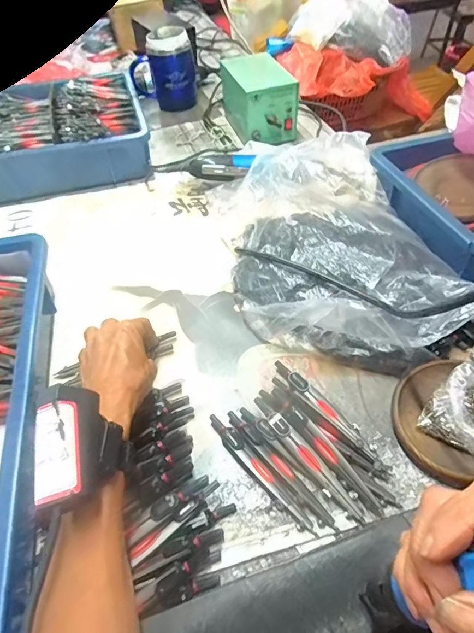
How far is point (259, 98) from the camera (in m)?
0.695
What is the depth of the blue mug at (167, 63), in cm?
82.4
